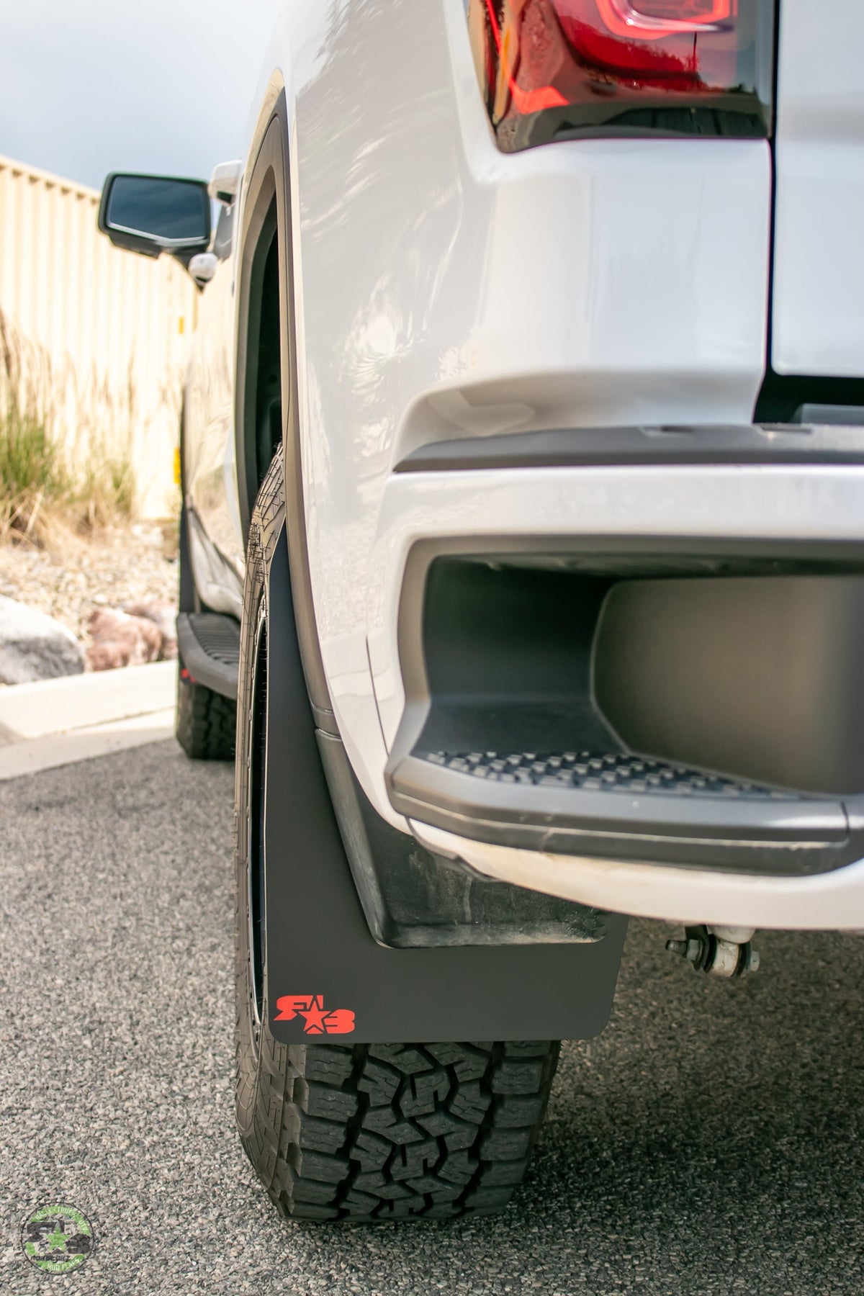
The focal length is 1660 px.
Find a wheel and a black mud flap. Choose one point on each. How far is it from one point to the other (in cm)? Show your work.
Wheel: at (361, 1089), depth: about 176.4 cm
Black mud flap: at (342, 939), depth: about 169.9 cm
Difference in the image plane: about 17.0 cm
Depth difference = 176.4 - 169.9 = 6.5 cm
Distance = sqrt(difference in the image plane^2 + depth difference^2) = sqrt(17.0^2 + 6.5^2) = 18.2 cm
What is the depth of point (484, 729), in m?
1.44
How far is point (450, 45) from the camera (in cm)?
139.8
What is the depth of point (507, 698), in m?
1.48
